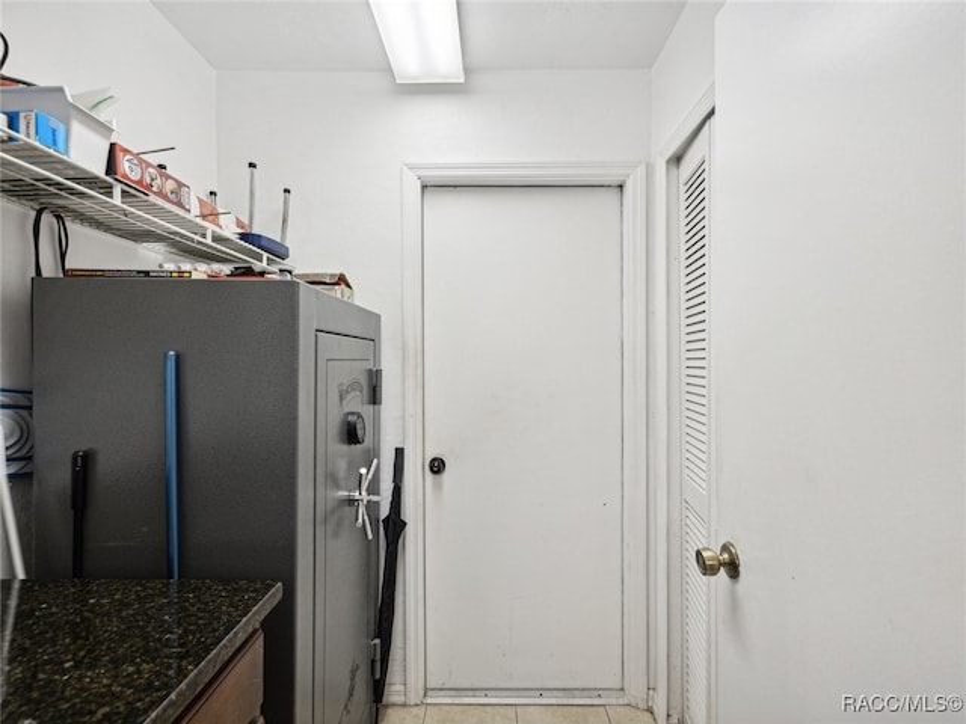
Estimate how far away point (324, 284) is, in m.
1.588
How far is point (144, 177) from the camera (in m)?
1.092
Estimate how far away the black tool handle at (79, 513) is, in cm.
93.5
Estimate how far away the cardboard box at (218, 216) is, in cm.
138.2
